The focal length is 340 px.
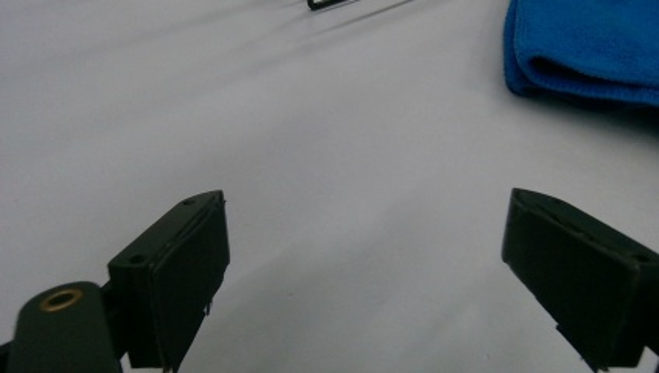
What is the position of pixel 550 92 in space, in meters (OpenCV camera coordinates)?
(0.126, -0.054, 0.192)

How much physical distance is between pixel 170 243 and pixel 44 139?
0.14 m

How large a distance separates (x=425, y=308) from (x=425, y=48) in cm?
16.6

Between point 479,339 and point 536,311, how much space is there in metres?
0.03

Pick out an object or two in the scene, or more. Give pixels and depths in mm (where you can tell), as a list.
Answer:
- cloth (591, 47): 200 mm
- rack (327, 5)

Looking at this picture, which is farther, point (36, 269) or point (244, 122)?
point (244, 122)

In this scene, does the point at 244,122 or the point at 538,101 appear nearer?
the point at 244,122

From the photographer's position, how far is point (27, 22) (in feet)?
0.68

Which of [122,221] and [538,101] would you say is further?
[538,101]

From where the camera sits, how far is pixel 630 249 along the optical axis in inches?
2.51

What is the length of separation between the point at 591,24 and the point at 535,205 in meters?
0.21

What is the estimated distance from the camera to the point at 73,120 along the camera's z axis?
0.17 metres

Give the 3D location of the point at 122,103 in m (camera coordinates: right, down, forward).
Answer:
(-0.109, -0.044, 0.175)

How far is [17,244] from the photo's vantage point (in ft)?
0.42

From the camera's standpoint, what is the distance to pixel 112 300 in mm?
63

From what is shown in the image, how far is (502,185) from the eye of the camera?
0.524ft

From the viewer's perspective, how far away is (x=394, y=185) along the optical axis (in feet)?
0.51

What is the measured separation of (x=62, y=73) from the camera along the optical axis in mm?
185
